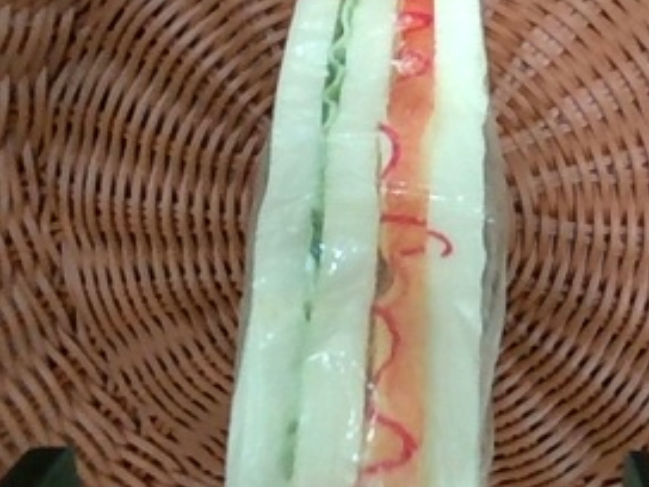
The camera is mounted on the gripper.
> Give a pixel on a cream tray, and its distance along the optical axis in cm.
Can't see any cream tray.
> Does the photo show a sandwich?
Yep.
